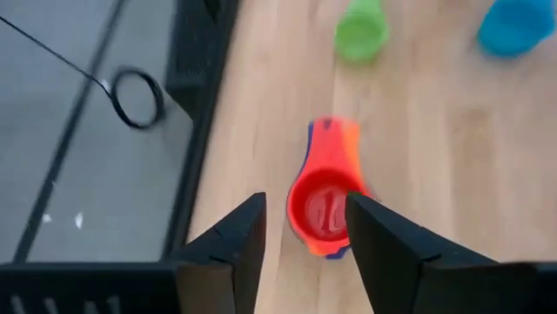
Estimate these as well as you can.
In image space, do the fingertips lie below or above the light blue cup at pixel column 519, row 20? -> below
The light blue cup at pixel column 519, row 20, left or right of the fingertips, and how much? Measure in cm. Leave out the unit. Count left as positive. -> -28.7
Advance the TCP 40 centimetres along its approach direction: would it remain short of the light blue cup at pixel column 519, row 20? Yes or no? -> no
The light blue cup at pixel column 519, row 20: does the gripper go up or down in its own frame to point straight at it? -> up
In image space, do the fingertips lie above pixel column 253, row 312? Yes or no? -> yes
